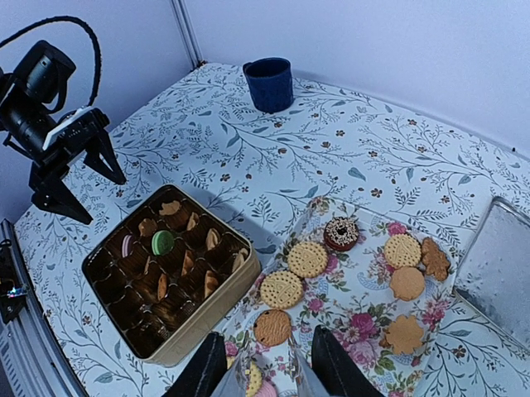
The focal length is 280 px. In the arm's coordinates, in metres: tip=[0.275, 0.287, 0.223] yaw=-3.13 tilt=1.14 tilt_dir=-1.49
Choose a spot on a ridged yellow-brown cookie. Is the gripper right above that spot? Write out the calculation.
Ridged yellow-brown cookie: pixel (402, 247)
Where the gripper would land: (303, 373)
Error right in the picture: about 0.132 m
Error up in the picture: about 0.128 m
Picture right, in the arm's axes = (cos(yaw), sin(yaw)) = (cos(-3.13), sin(-3.13)) = (-1.000, -0.012)
Picture up, in the arm's axes = (-sin(yaw), cos(yaw)) = (0.012, -1.000)
Move = error right * picture right + error up * picture up = 0.132 * (-1.000, -0.012) + 0.128 * (0.012, -1.000) = (-0.130, -0.130) m
Target = tip + move = (0.275, 0.287) + (-0.130, -0.130) = (0.145, 0.157) m
Distance to move = sqrt((-0.130)^2 + (-0.130)^2) = 0.184 m
Lined up (within 0.02 m)? 0.184 >= 0.02, so no
